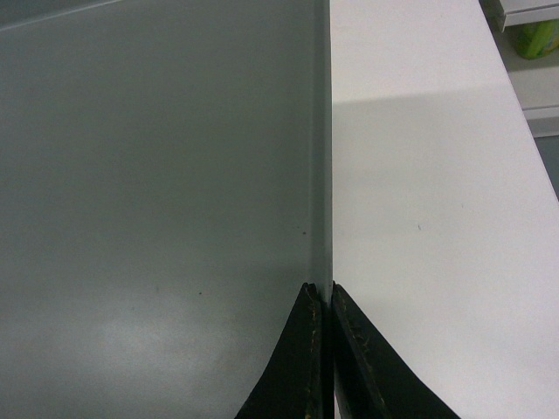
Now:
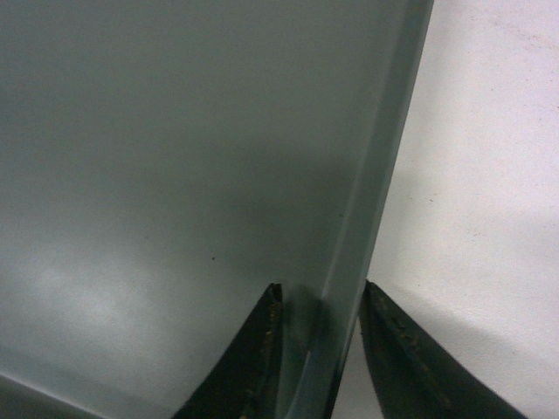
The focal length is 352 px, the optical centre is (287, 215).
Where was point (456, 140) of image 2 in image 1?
[334, 121]
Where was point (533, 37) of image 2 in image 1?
[351, 82]
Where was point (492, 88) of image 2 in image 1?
[341, 101]
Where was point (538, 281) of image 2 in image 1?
[371, 152]
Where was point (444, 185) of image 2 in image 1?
[333, 135]
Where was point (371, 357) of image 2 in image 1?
on the gripper
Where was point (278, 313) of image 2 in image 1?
on the gripper
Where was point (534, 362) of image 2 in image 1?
[376, 174]
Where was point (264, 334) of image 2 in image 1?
on the gripper
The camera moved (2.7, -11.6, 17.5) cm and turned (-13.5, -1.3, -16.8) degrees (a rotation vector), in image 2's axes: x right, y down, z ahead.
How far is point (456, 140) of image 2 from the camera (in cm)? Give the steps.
Same point in image 1: (334, 121)
Lens distortion: small
Without the rotation = (334, 121) rotated by (13.5, 1.3, 16.8) degrees = (387, 46)
Disparity in y = 46 − 140 = -94 px
Pixels from centre = 46 − 215 = -169 px
Depth = (focal length × move down − pixels from centre × move ahead) / disparity = (352 × (-11.6) − (-169) × 17.5) / (-94) = (-4083.2 − (-2957.5)) / (-94) = -1125.7 / (-94) = 12.0 cm
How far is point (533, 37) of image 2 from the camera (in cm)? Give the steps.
Same point in image 1: (351, 82)
Lens distortion: small
Without the rotation = (351, 82) rotated by (13.5, 1.3, 16.8) degrees = (421, 6)
Disparity in x = 421 − 533 = -112 px
Pixels from centre = 421 − 287 = 134 px
Depth = (focal length × move right − pixels from centre × move ahead) / disparity = (352 × 2.7 − 134 × 17.5) / (-112) = (950.4 − 2345) / (-112) = -1394.6 / (-112) = 12.5 cm
